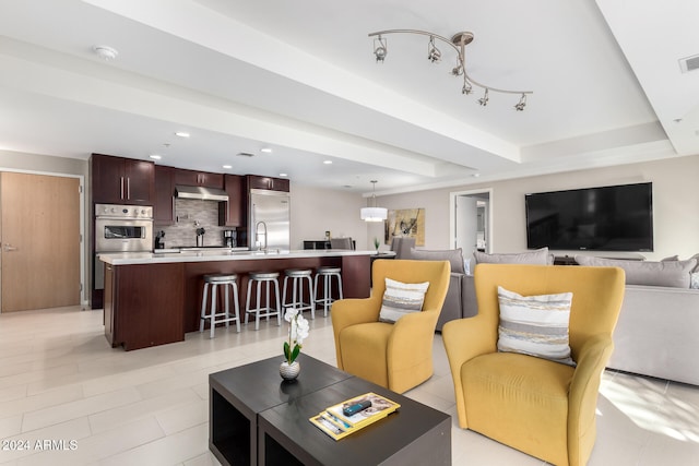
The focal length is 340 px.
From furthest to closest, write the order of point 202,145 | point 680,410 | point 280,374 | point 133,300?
point 202,145 > point 133,300 > point 680,410 > point 280,374

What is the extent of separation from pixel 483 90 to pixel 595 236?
3.75 metres

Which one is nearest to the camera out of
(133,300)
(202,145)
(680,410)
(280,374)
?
(280,374)

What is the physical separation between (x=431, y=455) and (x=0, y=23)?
3249mm

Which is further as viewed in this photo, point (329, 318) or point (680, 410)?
point (329, 318)

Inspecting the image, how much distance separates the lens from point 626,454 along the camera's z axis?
173 centimetres

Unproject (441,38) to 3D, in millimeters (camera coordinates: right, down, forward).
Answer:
(630, -1327, 2330)

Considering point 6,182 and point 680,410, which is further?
point 6,182

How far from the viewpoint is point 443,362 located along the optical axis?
299cm

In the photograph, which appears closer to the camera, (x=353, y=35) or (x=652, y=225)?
(x=353, y=35)

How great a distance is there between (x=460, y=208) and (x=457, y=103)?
434 centimetres

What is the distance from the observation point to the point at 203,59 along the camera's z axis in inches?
93.3

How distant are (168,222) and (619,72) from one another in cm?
645

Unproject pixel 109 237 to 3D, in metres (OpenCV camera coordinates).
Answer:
(-3.70, 0.07, 5.26)

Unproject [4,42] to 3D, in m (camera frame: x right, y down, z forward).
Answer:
(-2.60, -1.44, 2.57)

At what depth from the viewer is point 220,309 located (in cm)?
433

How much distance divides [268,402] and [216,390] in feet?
1.22

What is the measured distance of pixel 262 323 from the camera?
4.44 meters

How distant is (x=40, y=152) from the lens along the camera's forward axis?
5.20 meters

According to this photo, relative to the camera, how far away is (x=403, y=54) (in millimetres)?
2773

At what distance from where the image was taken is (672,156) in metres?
4.94

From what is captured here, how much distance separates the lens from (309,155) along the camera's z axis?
509cm

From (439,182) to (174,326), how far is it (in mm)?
6083
